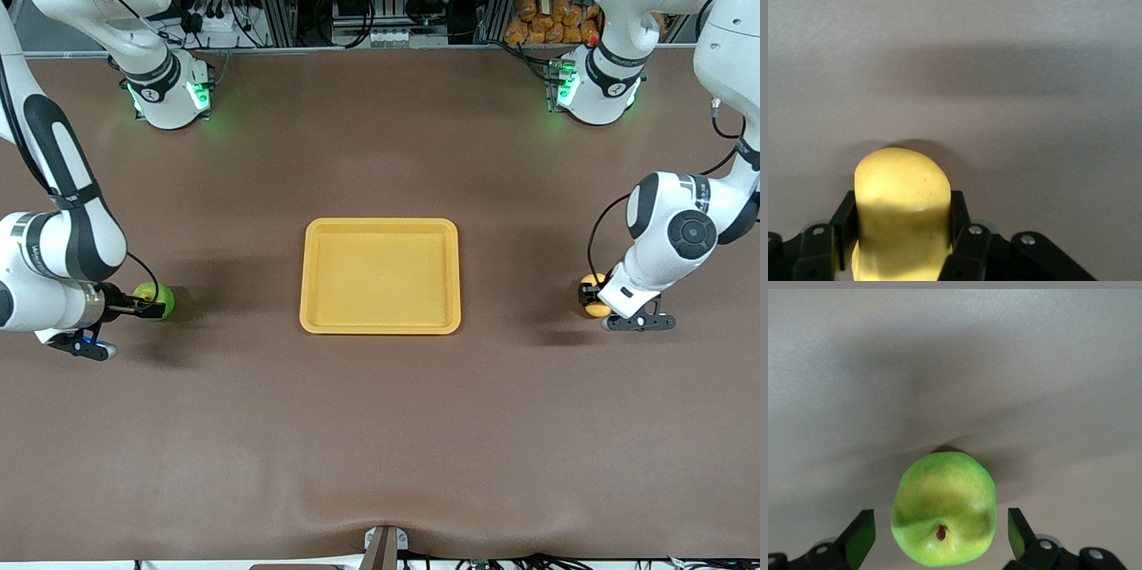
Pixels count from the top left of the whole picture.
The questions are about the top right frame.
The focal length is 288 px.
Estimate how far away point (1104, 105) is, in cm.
15.4
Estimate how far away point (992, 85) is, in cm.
15.4
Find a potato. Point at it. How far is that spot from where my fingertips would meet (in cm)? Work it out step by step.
Where the fingertips would meet: at (905, 218), depth ≈ 16.4 cm
Potato: at (900, 204), depth ≈ 12.9 cm
Ahead = object depth - fingertip depth = 12.9 - 16.4 = -3.5 cm
Right of the fingertips ≈ 0.0 cm
Down from the fingertips ≈ -2.0 cm
Distance = √(ahead² + right² + down²) = √((-3.5)² + 0.0² + (-2.0)²) = 4.0 cm
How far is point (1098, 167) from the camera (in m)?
0.16
